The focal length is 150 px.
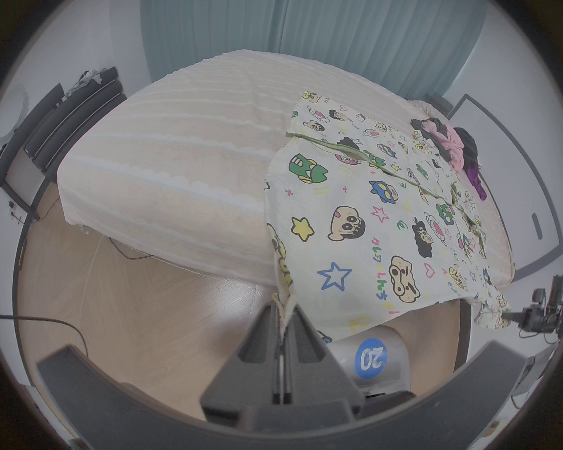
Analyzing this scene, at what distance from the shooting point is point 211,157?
18.1cm

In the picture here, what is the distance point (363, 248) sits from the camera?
126 millimetres

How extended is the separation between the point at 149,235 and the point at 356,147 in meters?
0.381

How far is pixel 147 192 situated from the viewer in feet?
0.516

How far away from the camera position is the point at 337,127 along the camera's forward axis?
27.5 centimetres

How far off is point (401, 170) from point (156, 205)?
1.331 ft

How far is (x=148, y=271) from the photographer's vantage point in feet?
1.511

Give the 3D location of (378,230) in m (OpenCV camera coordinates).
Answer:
(0.100, 0.006, 0.142)

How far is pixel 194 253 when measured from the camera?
8.12 inches

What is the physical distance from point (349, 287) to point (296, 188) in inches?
3.99

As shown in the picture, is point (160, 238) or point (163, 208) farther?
point (160, 238)

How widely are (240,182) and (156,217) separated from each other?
0.403ft

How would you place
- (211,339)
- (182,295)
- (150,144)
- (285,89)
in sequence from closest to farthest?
(150,144) → (285,89) → (211,339) → (182,295)

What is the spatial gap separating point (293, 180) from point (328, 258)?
3.33 inches

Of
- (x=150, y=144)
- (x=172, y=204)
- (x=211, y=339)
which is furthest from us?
(x=211, y=339)

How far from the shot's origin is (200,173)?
16.9 centimetres

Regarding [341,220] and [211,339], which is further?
[211,339]

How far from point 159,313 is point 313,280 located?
24.16 inches

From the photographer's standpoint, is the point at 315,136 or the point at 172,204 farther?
the point at 315,136

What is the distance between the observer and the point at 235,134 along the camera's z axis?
0.211 m

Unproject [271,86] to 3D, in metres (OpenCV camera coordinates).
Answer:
(-0.028, -0.393, 0.341)

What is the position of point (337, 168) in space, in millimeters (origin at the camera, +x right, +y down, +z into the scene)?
(70, -70, 177)

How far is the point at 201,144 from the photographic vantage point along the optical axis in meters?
0.189
